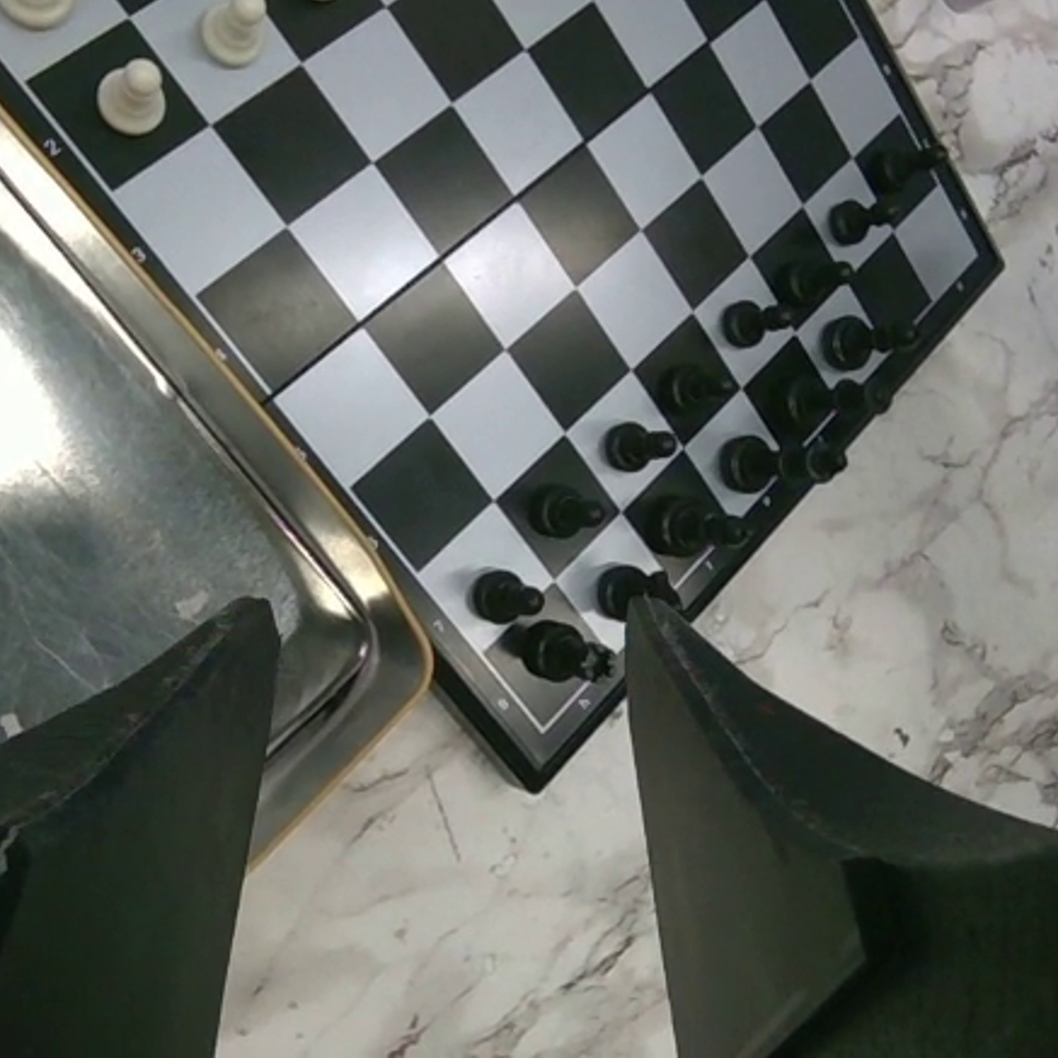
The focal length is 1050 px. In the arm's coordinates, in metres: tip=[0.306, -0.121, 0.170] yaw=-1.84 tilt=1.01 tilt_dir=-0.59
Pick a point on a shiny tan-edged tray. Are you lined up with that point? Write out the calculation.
Shiny tan-edged tray: pixel (69, 550)
Where the gripper would land if lowered straight down: (213, 589)
Error right in the image ≈ -0.036 m
Error up in the image ≈ 0.011 m
Image right, in the arm's axes = (cos(yaw), sin(yaw)) = (cos(-1.84), sin(-1.84)) = (-0.266, -0.964)
Image up, in the arm's axes = (-sin(yaw), cos(yaw)) = (0.964, -0.266)
Move = error right × image right + error up × image up = -0.036 × (-0.266, -0.964) + 0.011 × (0.964, -0.266) = (0.020, 0.032) m
Goal = tip + move = (0.306, -0.121) + (0.020, 0.032) = (0.326, -0.089) m
Length of the move = √(0.020² + 0.032²) = 0.038 m
Lined up (within 0.02 m)? 0.038 ≥ 0.02, so no
